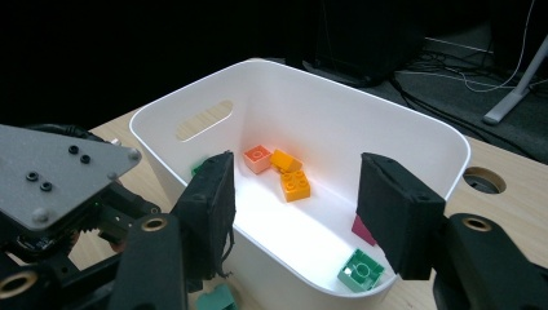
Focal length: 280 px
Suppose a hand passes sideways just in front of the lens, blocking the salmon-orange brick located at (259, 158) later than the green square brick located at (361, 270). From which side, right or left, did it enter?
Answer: Right
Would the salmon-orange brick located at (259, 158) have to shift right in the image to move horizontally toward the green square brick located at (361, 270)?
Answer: Yes
